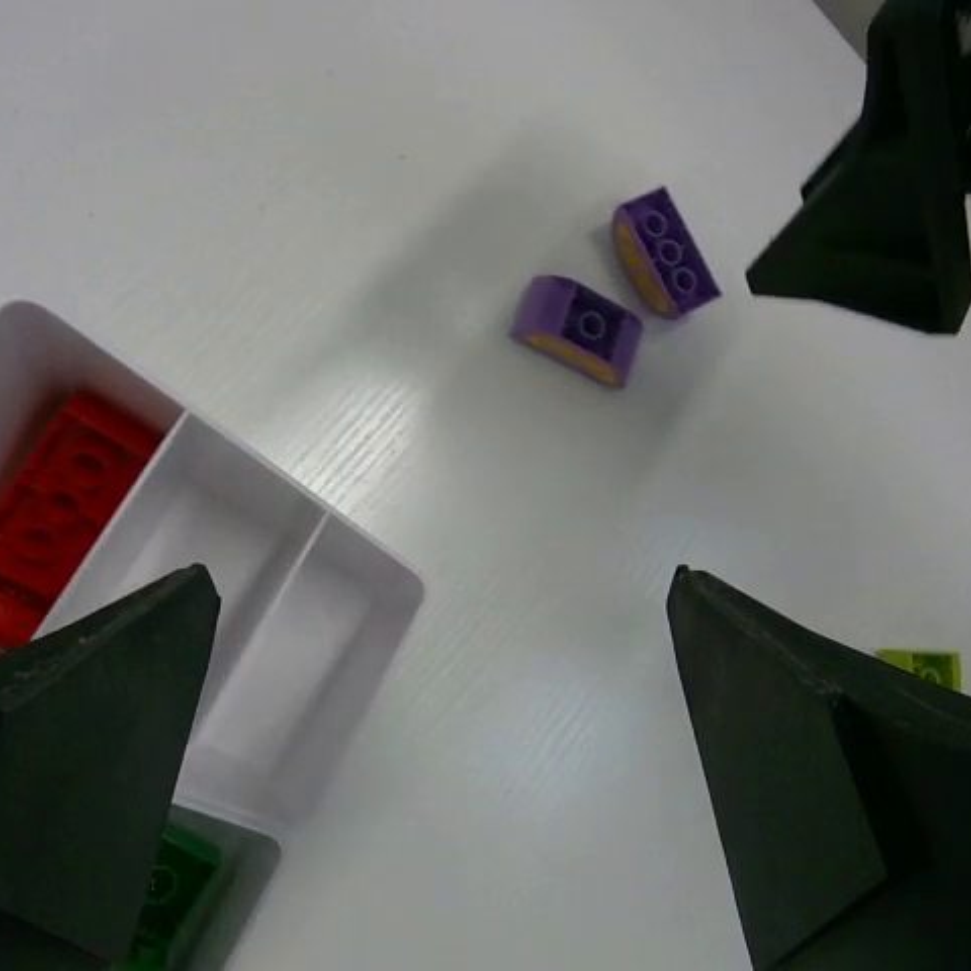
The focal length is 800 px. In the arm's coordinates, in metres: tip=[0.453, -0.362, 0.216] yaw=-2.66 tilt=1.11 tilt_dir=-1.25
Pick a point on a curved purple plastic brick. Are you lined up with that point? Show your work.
Curved purple plastic brick: pixel (672, 261)
Going straight down, the gripper lands at: (310, 627)
Gap right in the image ≈ 0.169 m
Gap up in the image ≈ 0.181 m
Image right, in the arm's axes = (cos(yaw), sin(yaw)) = (cos(-2.66), sin(-2.66)) = (-0.886, -0.463)
Image up, in the arm's axes = (-sin(yaw), cos(yaw)) = (0.463, -0.886)
Move = gap right · image right + gap up · image up = 0.169 · (-0.886, -0.463) + 0.181 · (0.463, -0.886) = (-0.066, -0.239) m
New position = tip + move = (0.453, -0.362) + (-0.066, -0.239) = (0.387, -0.601) m
Distance to move = √((-0.066)² + (-0.239)²) = 0.248 m
Lined up (within 0.02 m)? 0.248 ≥ 0.02, so no
